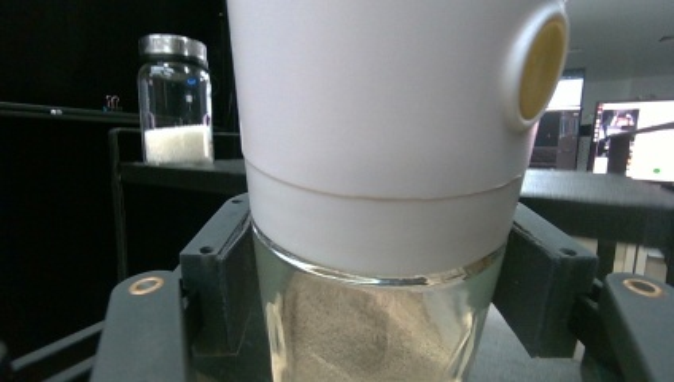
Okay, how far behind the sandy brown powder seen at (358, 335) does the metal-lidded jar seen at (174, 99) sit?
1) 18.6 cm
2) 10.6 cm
1)

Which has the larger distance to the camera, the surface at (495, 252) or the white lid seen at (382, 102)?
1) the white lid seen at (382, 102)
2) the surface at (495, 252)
2)

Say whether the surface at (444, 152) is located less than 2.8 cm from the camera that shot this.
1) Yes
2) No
2)

